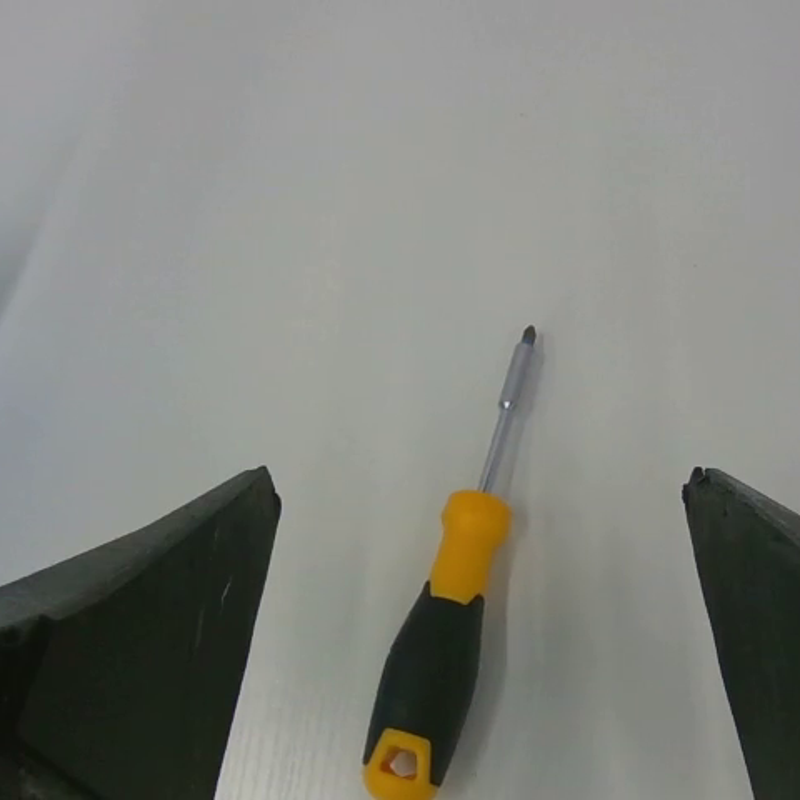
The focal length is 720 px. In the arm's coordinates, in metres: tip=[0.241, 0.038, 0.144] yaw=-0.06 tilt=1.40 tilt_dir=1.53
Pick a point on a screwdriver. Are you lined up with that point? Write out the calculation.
Screwdriver: at (444, 642)
Spot straight below the gripper: (517, 626)
Gap right in the image ≈ -0.023 m
Gap up in the image ≈ -0.009 m
Image right, in the arm's axes = (cos(yaw), sin(yaw)) = (cos(-0.06), sin(-0.06)) = (0.998, -0.060)
Image up, in the arm's axes = (-sin(yaw), cos(yaw)) = (0.060, 0.998)
Move = gap right × image right + gap up × image up = -0.023 × (0.998, -0.060) + (-0.009) × (0.060, 0.998) = (-0.023, -0.008) m
Goal = tip + move = (0.241, 0.038) + (-0.023, -0.008) = (0.218, 0.030) m
Distance to move = √((-0.023)² + (-0.008)²) = 0.024 m
Lined up (within 0.02 m)? 0.024 ≥ 0.02, so no
